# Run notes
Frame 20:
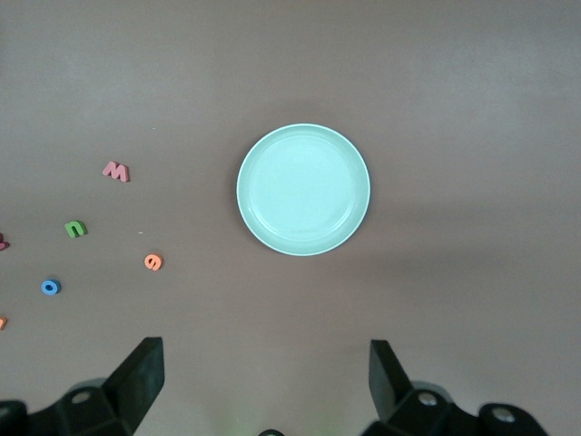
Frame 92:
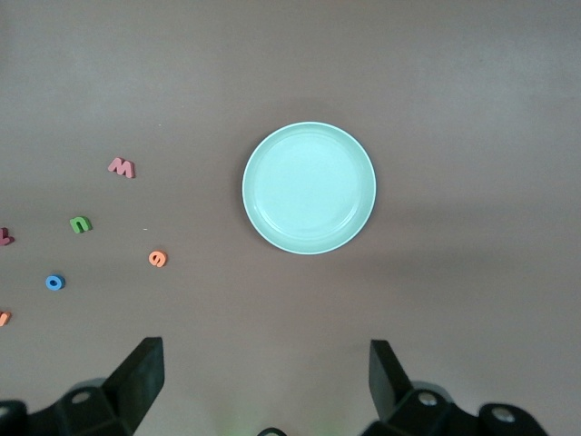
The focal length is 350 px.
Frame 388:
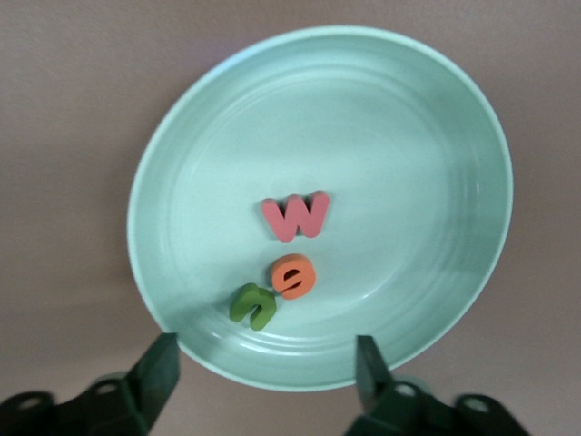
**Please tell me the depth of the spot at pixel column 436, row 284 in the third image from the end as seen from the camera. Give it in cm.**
Approx. 59.1 cm.

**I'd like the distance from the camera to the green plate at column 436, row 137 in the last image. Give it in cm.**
Approx. 18.4 cm.

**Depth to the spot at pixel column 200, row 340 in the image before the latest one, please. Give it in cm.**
Approx. 60.4 cm.

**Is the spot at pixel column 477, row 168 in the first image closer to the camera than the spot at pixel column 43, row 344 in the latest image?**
No.

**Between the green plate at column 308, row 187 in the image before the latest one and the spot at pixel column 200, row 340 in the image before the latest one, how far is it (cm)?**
Approx. 32.4 cm.

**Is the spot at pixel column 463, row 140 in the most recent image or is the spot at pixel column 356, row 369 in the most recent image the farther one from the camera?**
The spot at pixel column 463, row 140 in the most recent image.

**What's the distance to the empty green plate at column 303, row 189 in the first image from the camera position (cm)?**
Approx. 54.3 cm.

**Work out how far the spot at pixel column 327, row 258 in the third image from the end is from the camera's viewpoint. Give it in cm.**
Approx. 57.4 cm.

